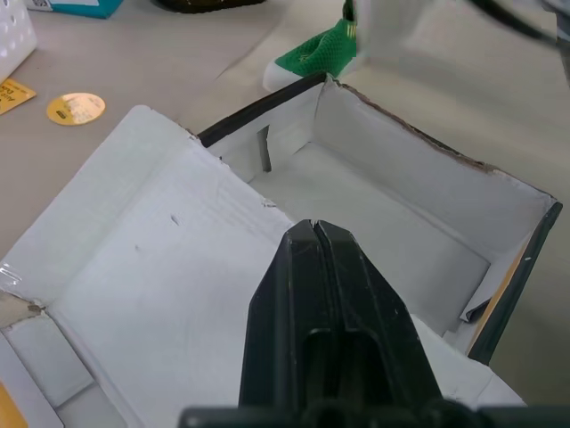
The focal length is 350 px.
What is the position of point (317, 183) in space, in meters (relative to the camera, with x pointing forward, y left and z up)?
(0.257, -0.024, 0.023)

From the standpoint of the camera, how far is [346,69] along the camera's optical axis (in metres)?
0.36

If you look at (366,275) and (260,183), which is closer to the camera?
(366,275)

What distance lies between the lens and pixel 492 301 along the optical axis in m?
0.15

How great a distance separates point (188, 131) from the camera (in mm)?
170

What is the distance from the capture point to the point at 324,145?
0.921ft

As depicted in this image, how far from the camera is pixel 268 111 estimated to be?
231 mm

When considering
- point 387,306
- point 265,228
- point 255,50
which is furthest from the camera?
point 255,50

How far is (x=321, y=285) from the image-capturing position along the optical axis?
66 millimetres

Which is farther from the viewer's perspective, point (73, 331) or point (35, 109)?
point (35, 109)

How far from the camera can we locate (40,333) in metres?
0.15

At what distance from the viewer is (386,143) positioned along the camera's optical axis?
24.2cm

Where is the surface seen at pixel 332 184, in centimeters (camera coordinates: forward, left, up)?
(25.7, -3.5, 2.3)

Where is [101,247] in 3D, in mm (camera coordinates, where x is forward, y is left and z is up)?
(167, 88, -15)

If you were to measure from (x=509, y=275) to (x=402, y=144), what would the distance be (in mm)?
110

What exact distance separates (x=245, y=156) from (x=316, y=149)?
6.9cm

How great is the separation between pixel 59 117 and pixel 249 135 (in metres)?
0.15

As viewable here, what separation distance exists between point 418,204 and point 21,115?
29.8 cm

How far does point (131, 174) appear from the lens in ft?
0.55

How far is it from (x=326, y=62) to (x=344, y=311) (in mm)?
308

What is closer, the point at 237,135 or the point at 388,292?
the point at 388,292

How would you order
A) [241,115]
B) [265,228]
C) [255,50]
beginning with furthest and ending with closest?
[255,50]
[241,115]
[265,228]

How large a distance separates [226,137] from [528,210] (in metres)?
0.18
